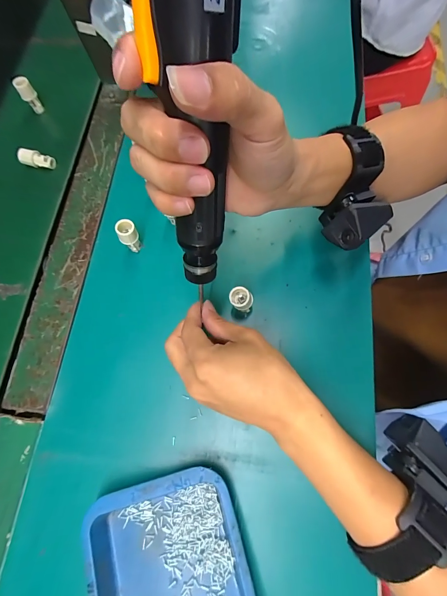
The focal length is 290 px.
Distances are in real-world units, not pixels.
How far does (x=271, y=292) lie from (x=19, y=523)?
31.2cm

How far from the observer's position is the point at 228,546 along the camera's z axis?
0.241 m

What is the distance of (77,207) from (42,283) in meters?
0.100

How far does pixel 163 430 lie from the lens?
0.275 metres

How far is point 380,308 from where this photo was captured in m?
0.368

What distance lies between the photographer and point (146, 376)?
0.966 feet

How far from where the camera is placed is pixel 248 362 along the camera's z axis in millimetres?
212

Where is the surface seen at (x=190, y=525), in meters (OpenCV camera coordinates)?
(-0.028, 0.190, 0.246)

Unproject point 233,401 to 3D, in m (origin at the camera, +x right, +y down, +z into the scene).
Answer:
(0.007, 0.074, 0.210)

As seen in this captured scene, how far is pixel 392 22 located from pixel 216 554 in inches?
37.00

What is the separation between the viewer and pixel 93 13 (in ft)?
1.037

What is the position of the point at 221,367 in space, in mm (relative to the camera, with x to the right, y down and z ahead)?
(-1, 49, 208)

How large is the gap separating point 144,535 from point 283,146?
0.311 metres

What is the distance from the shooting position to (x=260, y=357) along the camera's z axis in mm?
216

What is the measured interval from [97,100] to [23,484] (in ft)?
1.505

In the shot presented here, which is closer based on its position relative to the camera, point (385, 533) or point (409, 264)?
point (385, 533)

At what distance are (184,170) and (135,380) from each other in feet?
0.703

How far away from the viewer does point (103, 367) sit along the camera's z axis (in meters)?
0.294

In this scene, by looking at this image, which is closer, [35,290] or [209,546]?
[209,546]

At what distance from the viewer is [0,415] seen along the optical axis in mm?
287

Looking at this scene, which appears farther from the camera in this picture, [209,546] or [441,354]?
[441,354]

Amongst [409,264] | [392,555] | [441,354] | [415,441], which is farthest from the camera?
[409,264]

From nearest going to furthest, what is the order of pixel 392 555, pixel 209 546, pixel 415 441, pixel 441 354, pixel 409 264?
pixel 392 555
pixel 415 441
pixel 209 546
pixel 441 354
pixel 409 264
